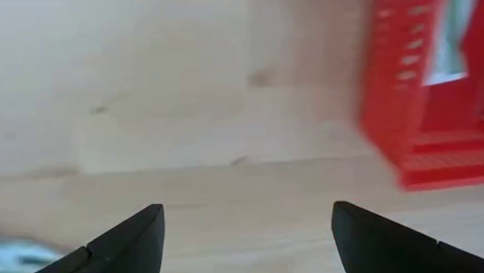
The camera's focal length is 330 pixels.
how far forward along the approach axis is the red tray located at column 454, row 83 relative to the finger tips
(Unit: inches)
4.4 in.

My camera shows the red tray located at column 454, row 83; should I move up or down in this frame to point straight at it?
Up.

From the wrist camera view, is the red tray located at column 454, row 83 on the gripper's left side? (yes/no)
No.

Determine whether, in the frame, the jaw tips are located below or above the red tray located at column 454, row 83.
Below.

